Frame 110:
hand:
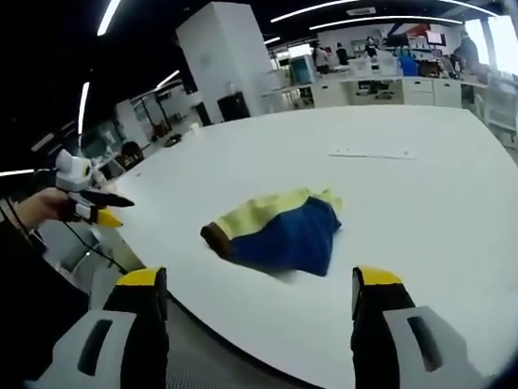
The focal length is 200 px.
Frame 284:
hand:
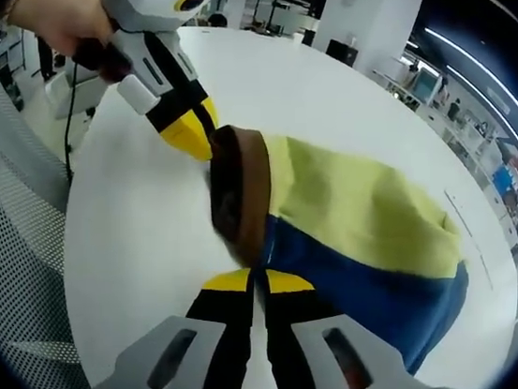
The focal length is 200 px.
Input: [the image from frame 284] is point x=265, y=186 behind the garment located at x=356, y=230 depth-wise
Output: yes
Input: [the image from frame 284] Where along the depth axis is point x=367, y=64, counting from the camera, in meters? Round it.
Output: About 2.0 meters.
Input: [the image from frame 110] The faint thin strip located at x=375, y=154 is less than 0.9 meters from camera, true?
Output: yes
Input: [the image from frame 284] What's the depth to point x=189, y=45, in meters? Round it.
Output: It's about 0.5 meters away.
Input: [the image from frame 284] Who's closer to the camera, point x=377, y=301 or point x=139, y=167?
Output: Point x=377, y=301 is nearer.
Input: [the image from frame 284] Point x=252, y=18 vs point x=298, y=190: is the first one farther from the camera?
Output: yes
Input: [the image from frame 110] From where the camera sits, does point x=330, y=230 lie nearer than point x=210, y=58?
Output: yes
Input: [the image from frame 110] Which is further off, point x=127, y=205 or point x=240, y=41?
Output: Farther: point x=240, y=41
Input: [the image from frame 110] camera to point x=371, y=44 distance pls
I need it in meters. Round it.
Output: Around 3.6 meters.
